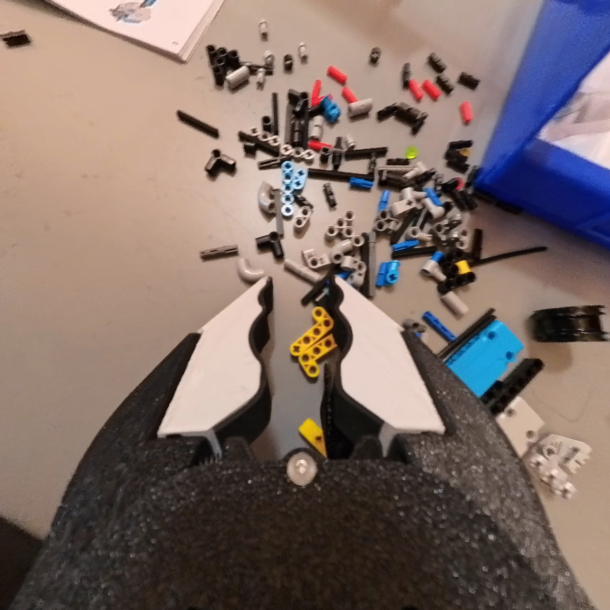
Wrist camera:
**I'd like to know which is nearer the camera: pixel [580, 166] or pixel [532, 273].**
pixel [580, 166]

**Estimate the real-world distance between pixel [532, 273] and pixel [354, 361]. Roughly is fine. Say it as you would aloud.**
seventeen centimetres

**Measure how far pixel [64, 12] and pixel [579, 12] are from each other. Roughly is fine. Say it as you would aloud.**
thirty-three centimetres

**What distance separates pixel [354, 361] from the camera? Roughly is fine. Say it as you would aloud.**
eight centimetres

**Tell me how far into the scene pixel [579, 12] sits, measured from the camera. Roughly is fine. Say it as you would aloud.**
thirteen centimetres

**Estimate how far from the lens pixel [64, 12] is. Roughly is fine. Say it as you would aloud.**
nineteen centimetres

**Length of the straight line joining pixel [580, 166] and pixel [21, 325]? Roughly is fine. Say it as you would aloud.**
thirty-two centimetres

